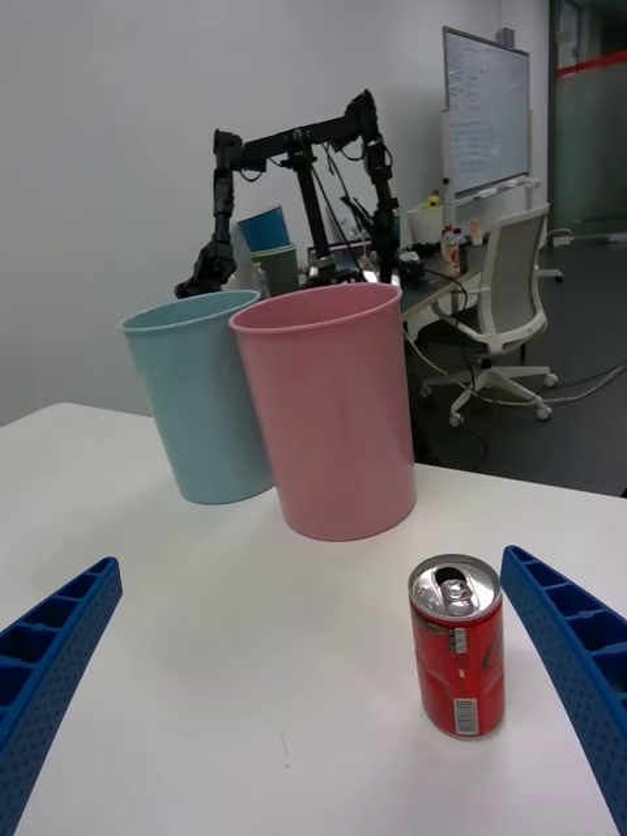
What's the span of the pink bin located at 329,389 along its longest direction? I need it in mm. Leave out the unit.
267

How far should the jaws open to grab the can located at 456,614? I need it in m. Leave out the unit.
0.050

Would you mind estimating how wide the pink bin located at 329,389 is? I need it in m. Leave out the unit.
0.143

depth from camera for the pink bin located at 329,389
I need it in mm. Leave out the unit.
440

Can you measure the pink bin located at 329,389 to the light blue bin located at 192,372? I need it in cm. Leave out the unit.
17.4

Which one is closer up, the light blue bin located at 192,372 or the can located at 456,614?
can

